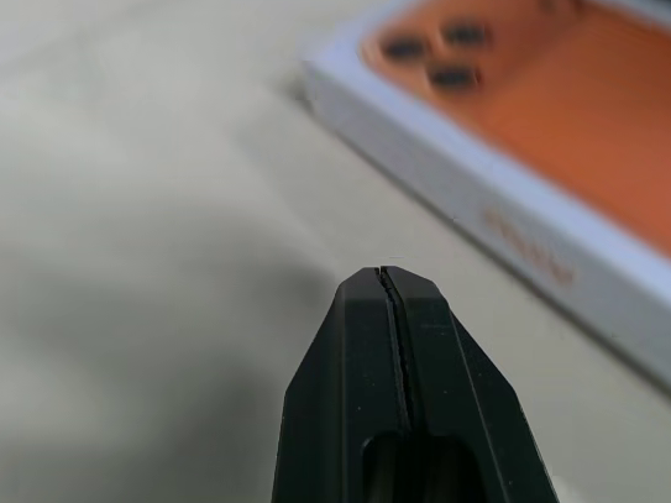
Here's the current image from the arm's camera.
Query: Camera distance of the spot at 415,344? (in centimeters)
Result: ~7 centimeters
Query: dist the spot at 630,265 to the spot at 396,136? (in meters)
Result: ~0.07 meters
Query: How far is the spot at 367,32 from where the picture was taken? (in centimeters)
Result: ~15 centimeters
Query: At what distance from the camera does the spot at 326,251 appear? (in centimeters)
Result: ~13 centimeters
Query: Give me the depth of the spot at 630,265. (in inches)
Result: ~4 inches
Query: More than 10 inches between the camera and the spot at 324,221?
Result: no
